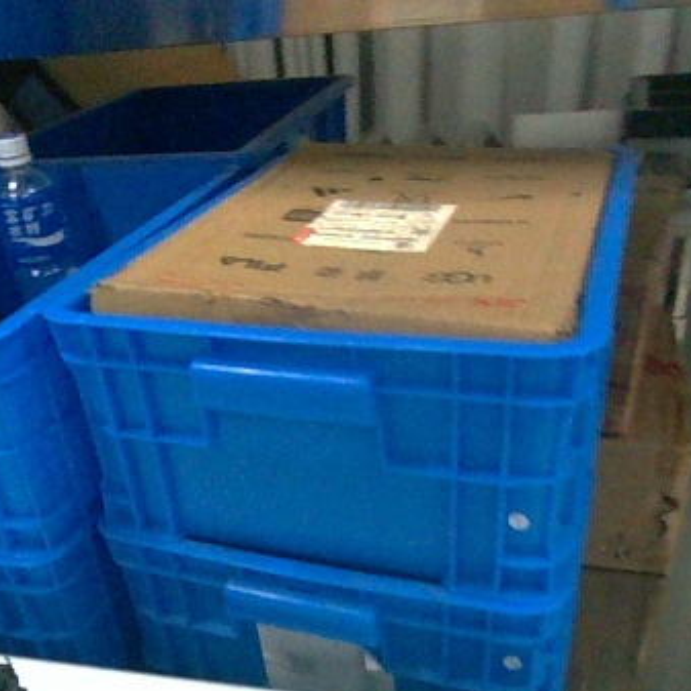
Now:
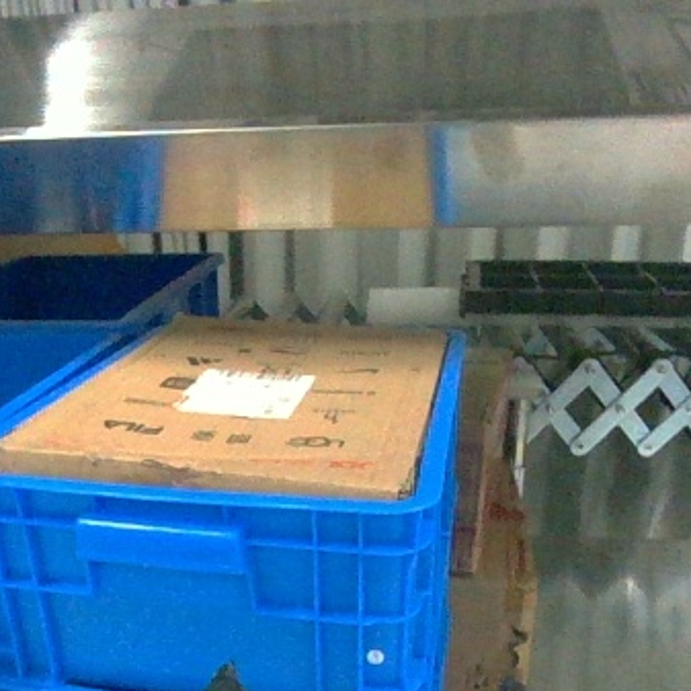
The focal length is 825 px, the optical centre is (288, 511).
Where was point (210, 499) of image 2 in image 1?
[337, 341]
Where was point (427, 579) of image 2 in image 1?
[583, 435]
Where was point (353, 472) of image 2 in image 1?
[502, 311]
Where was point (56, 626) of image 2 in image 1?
[173, 479]
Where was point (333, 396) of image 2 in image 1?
[477, 227]
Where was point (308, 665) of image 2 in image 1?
[441, 528]
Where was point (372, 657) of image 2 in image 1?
[514, 521]
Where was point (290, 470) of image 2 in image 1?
[428, 309]
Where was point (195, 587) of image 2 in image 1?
[320, 440]
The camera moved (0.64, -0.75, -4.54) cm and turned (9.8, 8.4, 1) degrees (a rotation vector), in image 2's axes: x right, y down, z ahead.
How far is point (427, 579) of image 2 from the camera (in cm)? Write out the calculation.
Match in image 1: (583, 435)
Lens distortion: small
Corrected for the turn = (583, 435) rotated by (-9.8, -8.4, -1) degrees = (452, 573)
Shift in x = 452 - 427 = 25 px
Pixels from centre = 452 - 288 = 164 px
Depth = (focal length × move right - pixels from centre × move ahead) / shift = (825 × 0.64 - 164 × (-4.54)) / 25 = (528 - (-744.56)) / 25 = 1272.56 / 25 = 50.9 cm
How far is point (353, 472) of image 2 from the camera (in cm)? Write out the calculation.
Match in image 1: (502, 311)
Lens distortion: small
Corrected for the turn = (502, 311) rotated by (-9.8, -8.4, -1) degrees = (371, 457)
Shift in x = 371 - 353 = 18 px
Pixels from centre = 371 - 288 = 83 px
Depth = (focal length × move right - pixels from centre × move ahead) / shift = (825 × 0.64 - 83 × (-4.54)) / 18 = (528 - (-376.82)) / 18 = 904.82 / 18 = 50.3 cm
